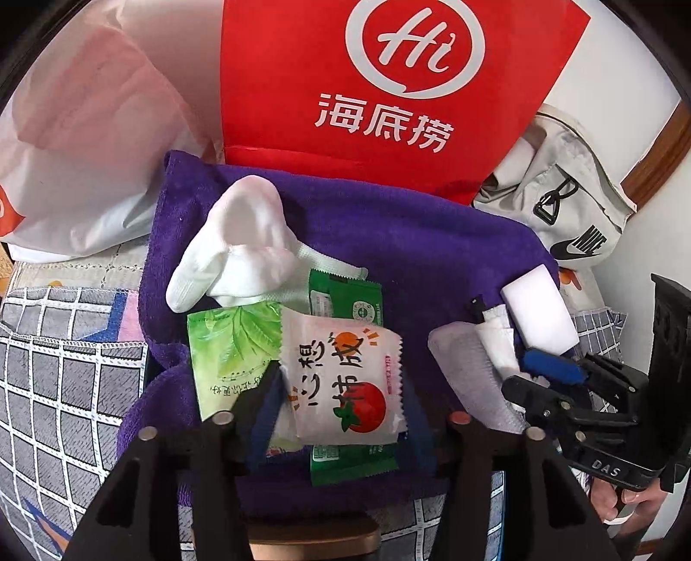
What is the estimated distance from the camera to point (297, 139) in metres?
0.159

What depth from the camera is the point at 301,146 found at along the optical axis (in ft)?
0.537

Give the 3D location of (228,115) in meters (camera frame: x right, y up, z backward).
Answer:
(-0.076, 0.124, -0.135)

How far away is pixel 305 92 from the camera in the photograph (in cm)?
12.5

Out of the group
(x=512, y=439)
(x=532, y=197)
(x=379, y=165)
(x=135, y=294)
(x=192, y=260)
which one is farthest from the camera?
(x=532, y=197)

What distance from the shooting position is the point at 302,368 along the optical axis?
10.9 centimetres

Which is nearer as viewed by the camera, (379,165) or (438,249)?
(379,165)

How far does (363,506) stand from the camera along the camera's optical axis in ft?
0.325

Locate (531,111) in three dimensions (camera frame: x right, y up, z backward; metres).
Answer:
(0.145, 0.143, -0.123)

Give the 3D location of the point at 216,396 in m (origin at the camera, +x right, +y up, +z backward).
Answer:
(-0.059, -0.045, -0.109)

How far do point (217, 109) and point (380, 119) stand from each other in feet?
0.384

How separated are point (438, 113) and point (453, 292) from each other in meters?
0.140

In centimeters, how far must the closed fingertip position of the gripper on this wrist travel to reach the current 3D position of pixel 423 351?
7.2

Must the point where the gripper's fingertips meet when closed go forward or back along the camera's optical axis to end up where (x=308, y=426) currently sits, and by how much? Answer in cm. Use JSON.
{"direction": "back", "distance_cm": 2.7}

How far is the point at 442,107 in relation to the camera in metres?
0.133

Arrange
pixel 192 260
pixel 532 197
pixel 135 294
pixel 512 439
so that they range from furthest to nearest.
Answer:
pixel 532 197 > pixel 135 294 > pixel 192 260 > pixel 512 439

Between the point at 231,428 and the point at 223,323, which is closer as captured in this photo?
the point at 231,428

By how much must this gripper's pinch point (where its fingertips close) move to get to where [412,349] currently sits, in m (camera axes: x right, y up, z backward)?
(0.048, 0.001, -0.044)

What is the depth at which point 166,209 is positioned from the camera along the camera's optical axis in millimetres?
134

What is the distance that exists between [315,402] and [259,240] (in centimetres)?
8.0

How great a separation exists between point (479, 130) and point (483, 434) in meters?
0.195

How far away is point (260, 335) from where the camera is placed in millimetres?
123

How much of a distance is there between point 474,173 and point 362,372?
0.190 meters

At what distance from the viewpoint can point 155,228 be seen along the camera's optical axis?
0.130 meters

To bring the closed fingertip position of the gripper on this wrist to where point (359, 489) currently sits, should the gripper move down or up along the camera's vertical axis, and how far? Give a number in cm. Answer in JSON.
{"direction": "down", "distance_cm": 6.2}

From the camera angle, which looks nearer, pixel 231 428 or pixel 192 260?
pixel 231 428

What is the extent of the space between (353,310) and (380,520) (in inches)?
5.48
